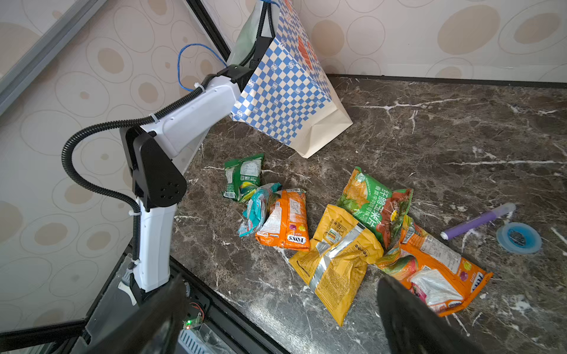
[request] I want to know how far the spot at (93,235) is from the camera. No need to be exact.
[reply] approx. 61 centimeters
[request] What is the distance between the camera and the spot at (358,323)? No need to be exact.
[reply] approx. 39 centimeters
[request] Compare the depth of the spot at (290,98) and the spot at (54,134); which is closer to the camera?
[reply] the spot at (290,98)
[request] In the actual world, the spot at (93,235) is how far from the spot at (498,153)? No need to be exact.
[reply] approx. 108 centimeters
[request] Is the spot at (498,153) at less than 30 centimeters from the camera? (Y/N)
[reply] N
